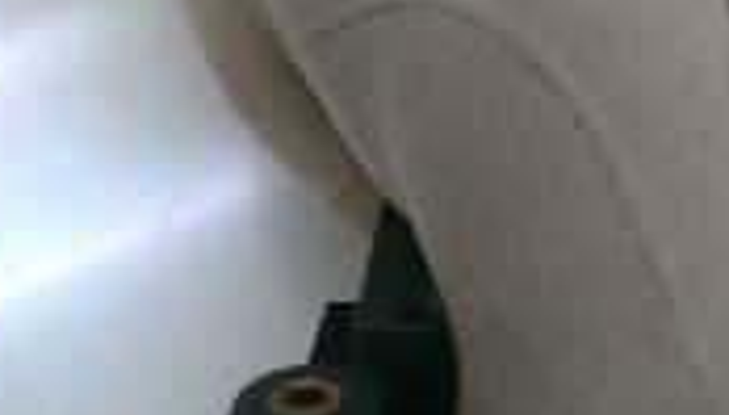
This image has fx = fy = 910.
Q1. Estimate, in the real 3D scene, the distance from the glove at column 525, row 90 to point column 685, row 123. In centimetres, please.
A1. about 1.5 cm

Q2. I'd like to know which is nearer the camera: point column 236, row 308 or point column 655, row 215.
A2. point column 655, row 215

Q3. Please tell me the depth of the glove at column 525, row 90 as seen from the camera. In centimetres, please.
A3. about 8.2 cm

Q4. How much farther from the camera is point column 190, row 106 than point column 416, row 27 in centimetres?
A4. about 7.3 cm

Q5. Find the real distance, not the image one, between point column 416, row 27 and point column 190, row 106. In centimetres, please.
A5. about 8.1 cm

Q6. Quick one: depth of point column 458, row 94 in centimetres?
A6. about 8.4 cm

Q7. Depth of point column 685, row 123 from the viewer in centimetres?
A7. about 8.2 cm

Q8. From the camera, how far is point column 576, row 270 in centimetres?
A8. about 7.9 cm

